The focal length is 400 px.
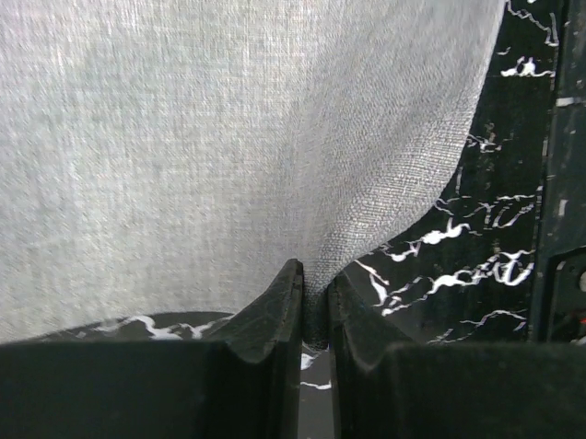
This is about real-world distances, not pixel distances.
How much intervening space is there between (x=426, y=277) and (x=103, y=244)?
181mm

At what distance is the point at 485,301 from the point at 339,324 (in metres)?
0.223

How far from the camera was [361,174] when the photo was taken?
14.1 centimetres

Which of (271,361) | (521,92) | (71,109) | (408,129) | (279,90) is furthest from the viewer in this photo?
(521,92)

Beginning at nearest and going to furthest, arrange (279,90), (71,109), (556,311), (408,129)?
1. (408,129)
2. (71,109)
3. (279,90)
4. (556,311)

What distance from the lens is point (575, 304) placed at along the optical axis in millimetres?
314

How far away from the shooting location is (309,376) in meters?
0.234

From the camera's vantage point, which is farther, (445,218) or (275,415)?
(445,218)

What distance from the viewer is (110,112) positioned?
0.543 feet

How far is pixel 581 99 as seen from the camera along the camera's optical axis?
0.254m

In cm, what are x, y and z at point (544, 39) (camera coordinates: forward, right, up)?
(23.1, 15.4, 11.1)

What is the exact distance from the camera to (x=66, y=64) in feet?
0.512

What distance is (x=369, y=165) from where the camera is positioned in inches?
5.55

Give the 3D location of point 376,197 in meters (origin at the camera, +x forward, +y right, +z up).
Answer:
(0.140, 0.030, 0.008)

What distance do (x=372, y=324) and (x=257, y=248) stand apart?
4.76 inches

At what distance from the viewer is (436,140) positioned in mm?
138

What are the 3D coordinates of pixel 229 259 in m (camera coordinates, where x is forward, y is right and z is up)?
(0.199, -0.031, -0.020)

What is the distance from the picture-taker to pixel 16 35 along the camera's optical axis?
0.488 feet

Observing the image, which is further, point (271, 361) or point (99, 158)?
point (99, 158)

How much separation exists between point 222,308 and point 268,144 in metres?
0.085

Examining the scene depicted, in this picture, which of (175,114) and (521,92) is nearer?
(175,114)

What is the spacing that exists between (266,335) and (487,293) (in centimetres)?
23.6

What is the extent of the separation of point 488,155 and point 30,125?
0.773 feet
